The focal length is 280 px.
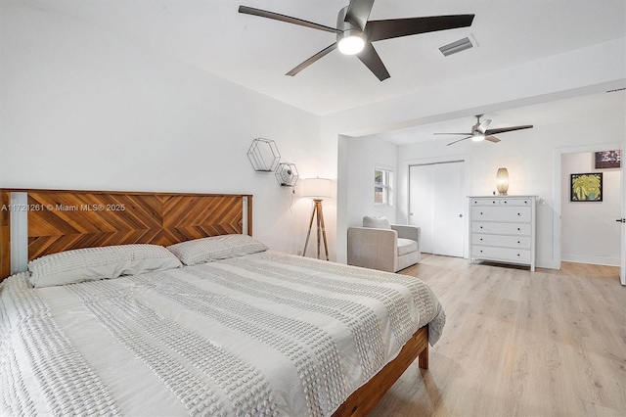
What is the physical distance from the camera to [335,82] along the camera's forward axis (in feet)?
10.2

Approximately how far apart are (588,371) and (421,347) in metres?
1.16

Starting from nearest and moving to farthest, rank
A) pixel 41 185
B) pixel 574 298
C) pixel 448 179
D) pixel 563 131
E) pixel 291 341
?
pixel 291 341
pixel 41 185
pixel 574 298
pixel 563 131
pixel 448 179

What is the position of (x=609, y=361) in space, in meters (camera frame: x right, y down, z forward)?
(2.10, 1.08, 2.02)

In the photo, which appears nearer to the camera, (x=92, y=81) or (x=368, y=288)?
(x=368, y=288)

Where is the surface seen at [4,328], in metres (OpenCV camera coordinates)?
(-1.33, 0.52, 1.23)

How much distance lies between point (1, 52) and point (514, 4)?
3.43 metres

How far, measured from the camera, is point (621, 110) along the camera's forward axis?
4062mm

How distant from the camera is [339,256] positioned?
417cm

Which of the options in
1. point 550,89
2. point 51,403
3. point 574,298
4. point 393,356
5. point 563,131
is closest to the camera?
point 51,403

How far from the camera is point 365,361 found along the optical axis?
1.25m

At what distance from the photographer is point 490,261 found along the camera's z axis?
532cm

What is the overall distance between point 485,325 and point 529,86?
226 cm

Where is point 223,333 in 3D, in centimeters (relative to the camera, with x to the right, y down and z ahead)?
(-35, 49, 111)

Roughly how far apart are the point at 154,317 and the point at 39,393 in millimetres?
518

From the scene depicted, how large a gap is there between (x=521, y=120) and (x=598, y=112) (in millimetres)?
933

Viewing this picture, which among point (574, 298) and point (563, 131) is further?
point (563, 131)

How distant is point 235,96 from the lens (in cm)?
317

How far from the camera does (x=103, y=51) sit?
7.48ft

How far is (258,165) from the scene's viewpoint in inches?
135

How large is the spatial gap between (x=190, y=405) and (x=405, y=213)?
20.2ft

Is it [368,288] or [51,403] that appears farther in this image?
[368,288]

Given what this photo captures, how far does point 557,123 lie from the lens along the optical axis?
187 inches
